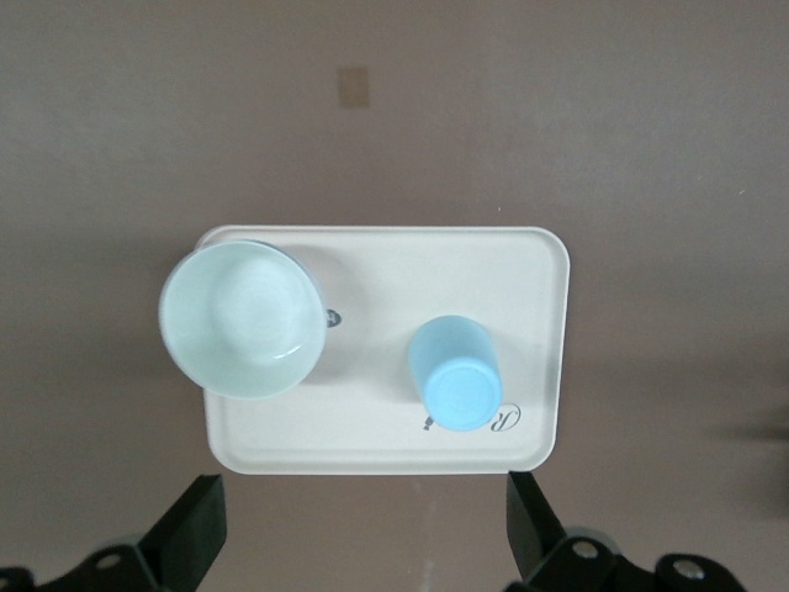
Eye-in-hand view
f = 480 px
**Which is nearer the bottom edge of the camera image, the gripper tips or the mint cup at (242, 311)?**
The gripper tips.

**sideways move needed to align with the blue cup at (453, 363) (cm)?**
4.8 centimeters to the right.

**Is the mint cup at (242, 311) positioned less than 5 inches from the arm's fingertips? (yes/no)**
No.

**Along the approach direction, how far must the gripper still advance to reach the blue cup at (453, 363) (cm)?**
17.0 centimeters.

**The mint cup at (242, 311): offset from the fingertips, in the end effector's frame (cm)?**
11.6 centimeters to the left, then 3.5 centimeters up, then 22.5 centimeters forward.

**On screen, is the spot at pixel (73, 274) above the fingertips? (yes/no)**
Yes.

